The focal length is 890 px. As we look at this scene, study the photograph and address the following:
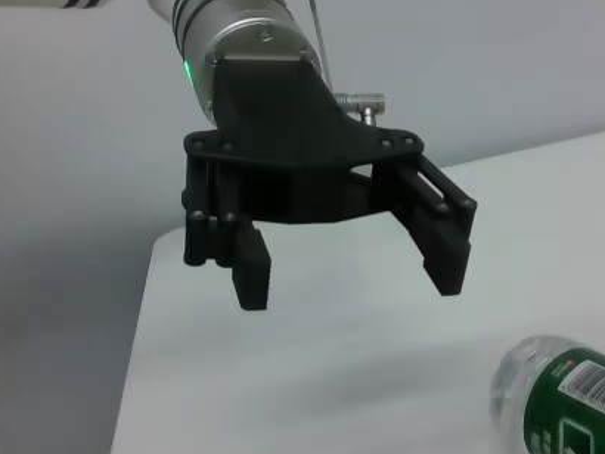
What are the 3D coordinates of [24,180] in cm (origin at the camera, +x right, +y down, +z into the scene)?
(-25.7, -4.3, 83.9)

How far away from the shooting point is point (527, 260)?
639 mm

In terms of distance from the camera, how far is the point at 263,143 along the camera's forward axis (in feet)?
1.150

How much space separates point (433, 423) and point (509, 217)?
27.4 centimetres

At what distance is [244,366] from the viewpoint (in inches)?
23.02

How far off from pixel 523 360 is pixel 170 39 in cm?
48.8

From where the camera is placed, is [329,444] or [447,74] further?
[447,74]

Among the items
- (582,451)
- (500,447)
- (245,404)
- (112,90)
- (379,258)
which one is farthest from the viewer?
(112,90)

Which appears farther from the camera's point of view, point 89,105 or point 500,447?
point 89,105

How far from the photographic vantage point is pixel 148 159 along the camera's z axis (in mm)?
836

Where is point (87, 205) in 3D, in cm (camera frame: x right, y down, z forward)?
(-20.2, -2.0, 85.1)

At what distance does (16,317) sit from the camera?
892 mm

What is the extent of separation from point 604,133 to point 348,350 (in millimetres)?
413

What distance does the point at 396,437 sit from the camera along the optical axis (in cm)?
48.1

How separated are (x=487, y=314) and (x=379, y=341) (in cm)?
7.2

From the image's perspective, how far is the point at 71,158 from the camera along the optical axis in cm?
83.2

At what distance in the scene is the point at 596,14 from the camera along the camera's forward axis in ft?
2.683

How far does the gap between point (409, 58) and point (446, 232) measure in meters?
0.504

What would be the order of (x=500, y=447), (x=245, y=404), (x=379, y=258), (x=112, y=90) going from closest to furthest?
(x=500, y=447) → (x=245, y=404) → (x=379, y=258) → (x=112, y=90)

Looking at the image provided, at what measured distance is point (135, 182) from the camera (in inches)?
33.23

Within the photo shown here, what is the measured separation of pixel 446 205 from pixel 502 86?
519 mm

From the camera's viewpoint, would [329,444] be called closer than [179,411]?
Yes

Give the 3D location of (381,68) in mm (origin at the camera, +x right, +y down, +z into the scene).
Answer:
(74, -149, 831)
